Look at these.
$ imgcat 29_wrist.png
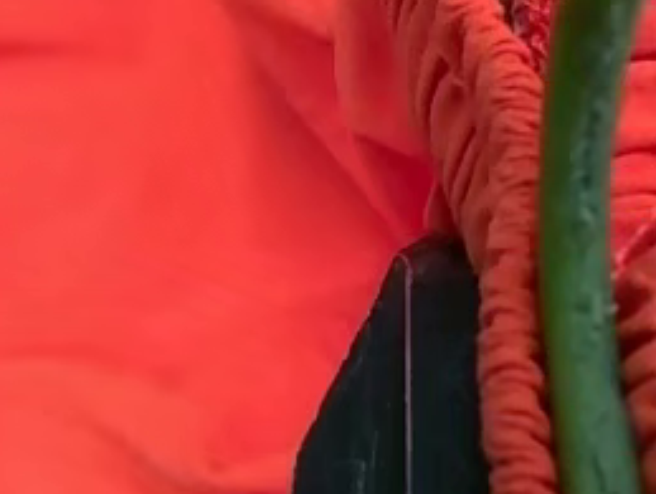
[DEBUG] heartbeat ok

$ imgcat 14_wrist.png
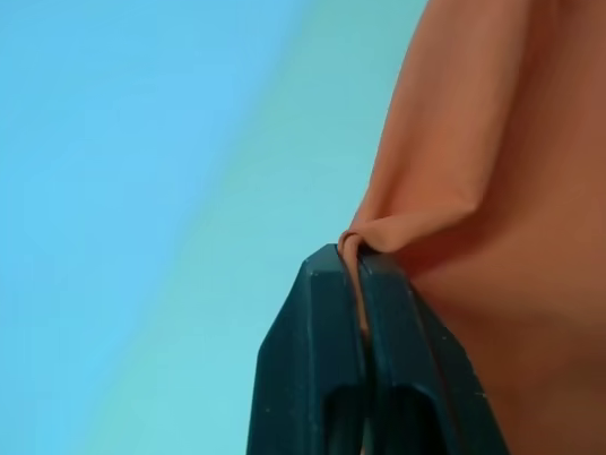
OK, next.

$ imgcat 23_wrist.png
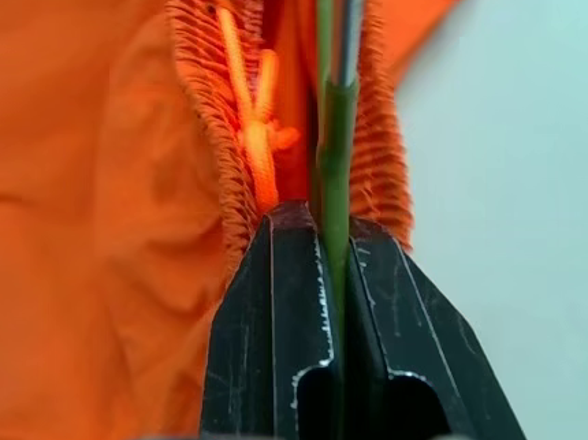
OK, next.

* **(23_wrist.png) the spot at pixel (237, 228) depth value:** 10.6 cm
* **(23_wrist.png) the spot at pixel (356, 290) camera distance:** 6.9 cm
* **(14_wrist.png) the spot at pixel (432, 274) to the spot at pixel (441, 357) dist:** 2.8 cm
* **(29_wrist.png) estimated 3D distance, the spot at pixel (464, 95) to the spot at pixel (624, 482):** 3.4 cm
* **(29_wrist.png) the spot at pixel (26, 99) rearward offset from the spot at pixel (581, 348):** 12.4 cm
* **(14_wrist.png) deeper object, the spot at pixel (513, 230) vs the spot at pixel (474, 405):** the spot at pixel (513, 230)
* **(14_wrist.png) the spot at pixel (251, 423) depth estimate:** 6.0 cm
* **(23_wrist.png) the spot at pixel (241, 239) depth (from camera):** 10.6 cm
